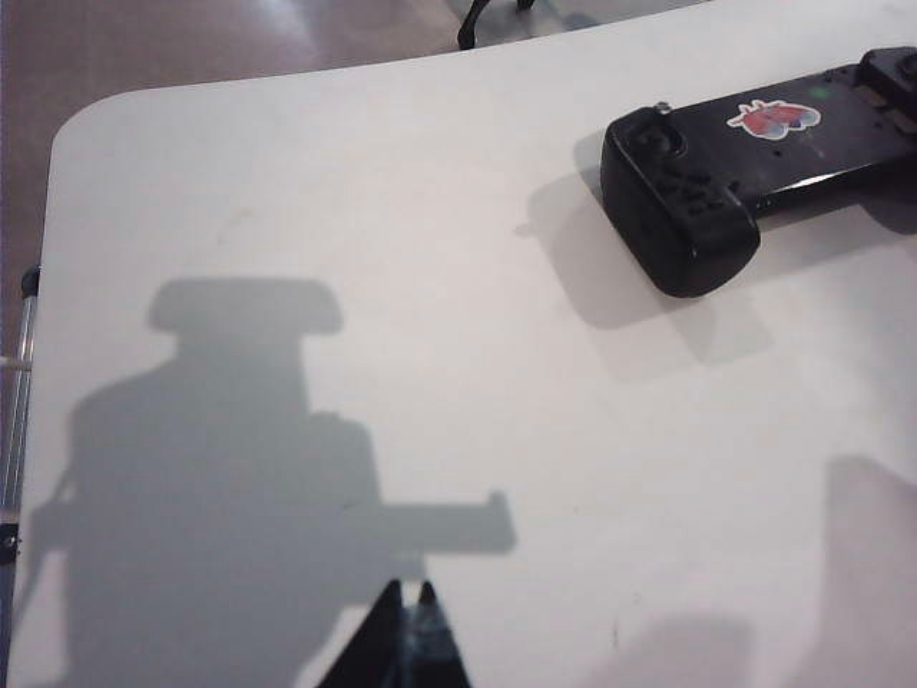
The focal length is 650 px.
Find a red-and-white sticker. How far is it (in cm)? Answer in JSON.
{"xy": [773, 116], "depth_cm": 36.0}
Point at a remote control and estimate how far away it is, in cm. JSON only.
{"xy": [745, 164], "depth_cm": 33.8}
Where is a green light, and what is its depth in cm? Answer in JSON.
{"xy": [817, 93], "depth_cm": 37.1}
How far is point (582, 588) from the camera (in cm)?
25.0
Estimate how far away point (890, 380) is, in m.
0.298
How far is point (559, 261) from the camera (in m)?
0.343
